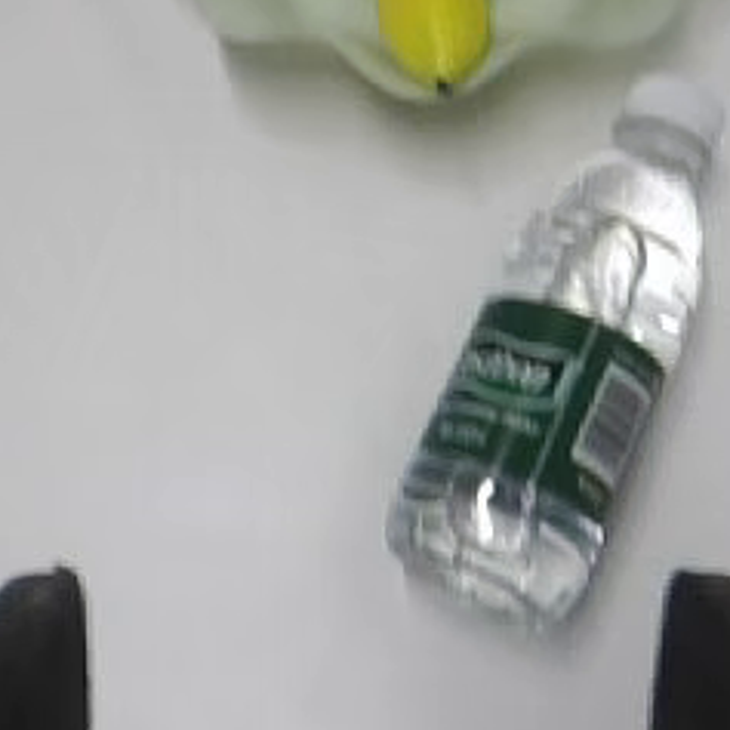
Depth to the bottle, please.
43.0 centimetres
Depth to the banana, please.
49.1 centimetres
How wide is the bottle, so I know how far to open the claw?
5.8 centimetres
